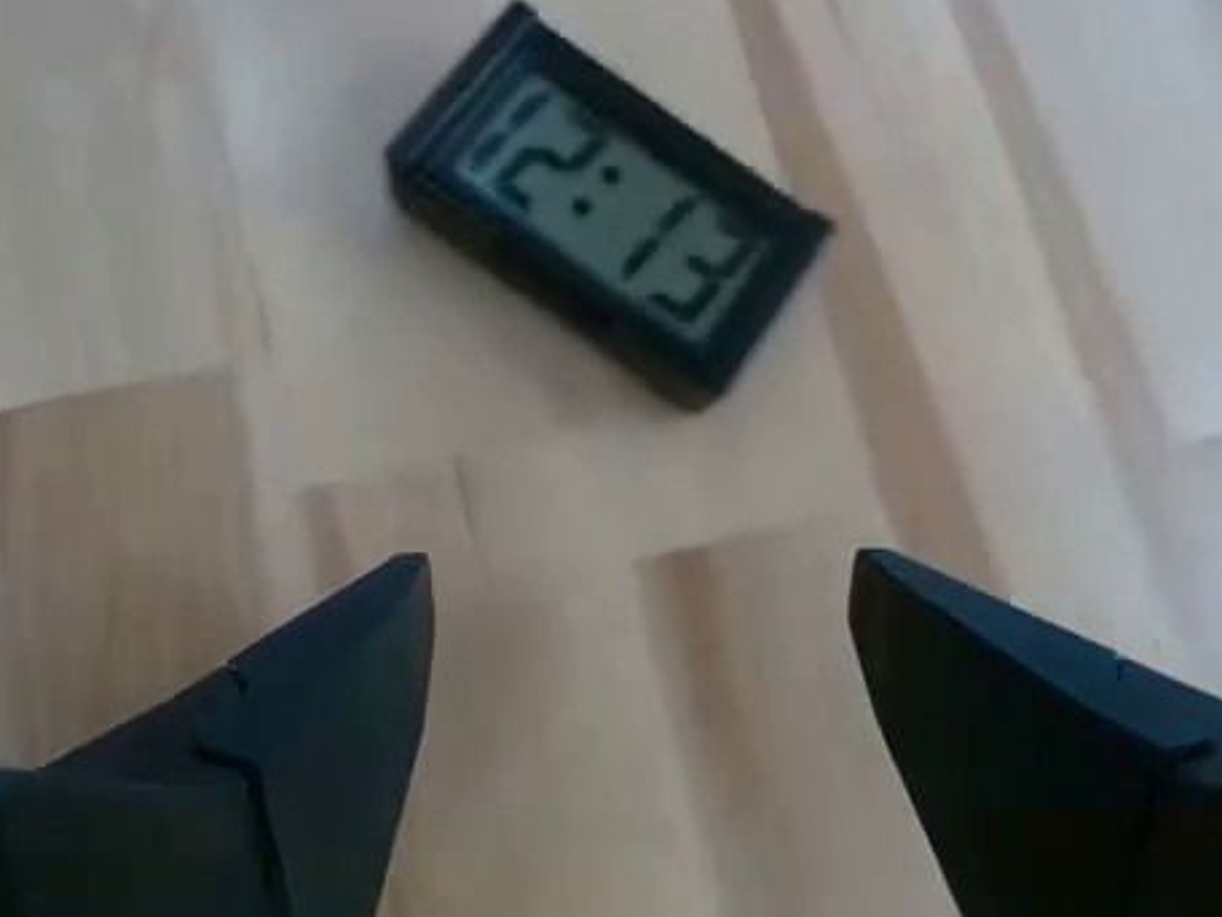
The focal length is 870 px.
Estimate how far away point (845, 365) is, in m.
0.14
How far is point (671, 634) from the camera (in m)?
0.13
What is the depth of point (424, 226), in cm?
13.9
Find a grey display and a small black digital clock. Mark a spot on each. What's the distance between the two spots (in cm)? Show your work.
Grey display: pixel (623, 215), depth ≈ 13.1 cm
Small black digital clock: pixel (550, 170), depth ≈ 13.1 cm
Difference across the image ≈ 1.3 cm
Depth difference = 13.1 − 13.1 = 0.0 cm
Distance = √(difference across the image² + depth difference²) = √(1.3² + 0.0²) = 1.3 cm
